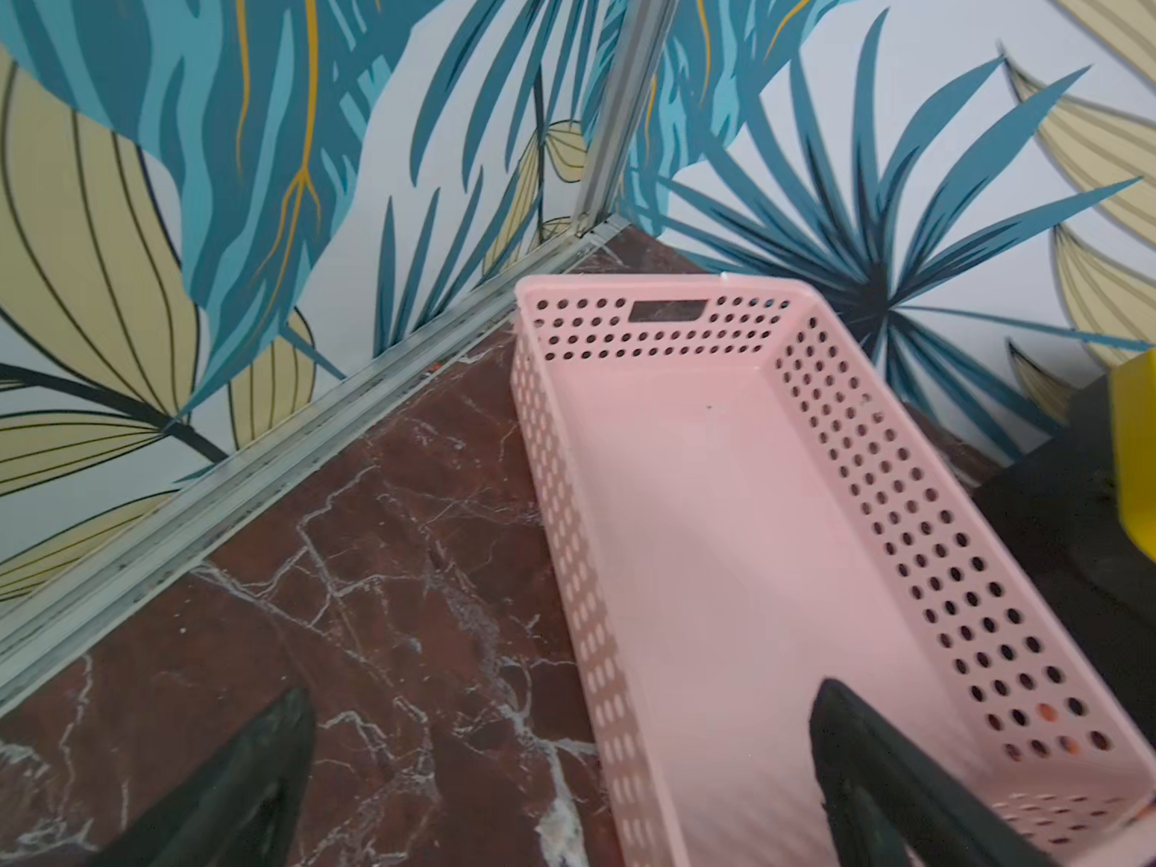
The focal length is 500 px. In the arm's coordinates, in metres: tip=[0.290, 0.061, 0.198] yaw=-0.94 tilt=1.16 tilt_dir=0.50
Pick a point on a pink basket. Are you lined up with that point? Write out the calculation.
Pink basket: at (847, 407)
Going straight down, the gripper lands at: (444, 787)
Gap right in the image ≈ 0.261 m
Gap up in the image ≈ 0.224 m
Image right, in the arm's axes = (cos(yaw), sin(yaw)) = (cos(-0.94), sin(-0.94)) = (0.590, -0.808)
Image up, in the arm's axes = (-sin(yaw), cos(yaw)) = (0.808, 0.590)
Move = gap right × image right + gap up × image up = 0.261 × (0.590, -0.808) + 0.224 × (0.808, 0.590) = (0.335, -0.079) m
New position = tip + move = (0.290, 0.061) + (0.335, -0.079) = (0.625, -0.018) m
Distance to move = √(0.335² + (-0.079)²) = 0.344 m
Lined up (within 0.02 m)? 0.344 ≥ 0.02, so no
